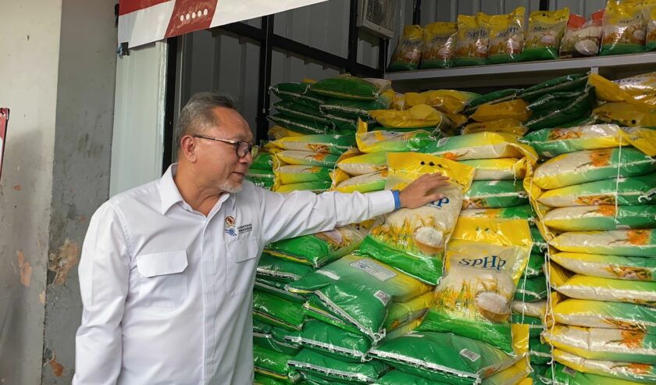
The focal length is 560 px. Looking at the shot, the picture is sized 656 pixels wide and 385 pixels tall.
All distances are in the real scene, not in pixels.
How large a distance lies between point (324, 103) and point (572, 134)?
126cm

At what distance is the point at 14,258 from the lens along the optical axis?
2.07 m

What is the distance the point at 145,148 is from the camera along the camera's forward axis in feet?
6.75

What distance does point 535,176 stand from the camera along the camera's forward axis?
176 centimetres

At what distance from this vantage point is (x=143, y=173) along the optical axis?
206 cm

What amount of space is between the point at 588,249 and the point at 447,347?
0.53 m

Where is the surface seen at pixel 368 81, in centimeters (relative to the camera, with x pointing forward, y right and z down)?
(269, 19, -54)

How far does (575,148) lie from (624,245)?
33 centimetres

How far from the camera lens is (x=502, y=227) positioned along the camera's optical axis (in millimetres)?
1762

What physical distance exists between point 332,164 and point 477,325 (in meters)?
0.99

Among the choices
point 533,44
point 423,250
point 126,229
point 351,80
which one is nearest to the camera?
point 126,229

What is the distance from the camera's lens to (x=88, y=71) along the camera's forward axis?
6.59ft

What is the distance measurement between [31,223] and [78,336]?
75cm

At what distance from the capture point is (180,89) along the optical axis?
82.1 inches

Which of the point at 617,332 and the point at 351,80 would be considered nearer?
the point at 617,332

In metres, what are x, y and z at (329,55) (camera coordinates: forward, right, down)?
(3.47, 0.01, -0.85)

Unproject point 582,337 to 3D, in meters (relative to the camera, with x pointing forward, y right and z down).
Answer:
(1.55, 0.71, 0.40)

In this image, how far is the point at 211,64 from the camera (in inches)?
110

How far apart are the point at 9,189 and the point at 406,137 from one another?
151 cm

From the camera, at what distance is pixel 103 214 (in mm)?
1460

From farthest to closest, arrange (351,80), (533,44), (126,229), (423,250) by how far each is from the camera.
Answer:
(533,44), (351,80), (423,250), (126,229)

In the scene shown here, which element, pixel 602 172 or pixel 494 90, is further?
pixel 494 90

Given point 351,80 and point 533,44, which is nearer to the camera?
point 351,80
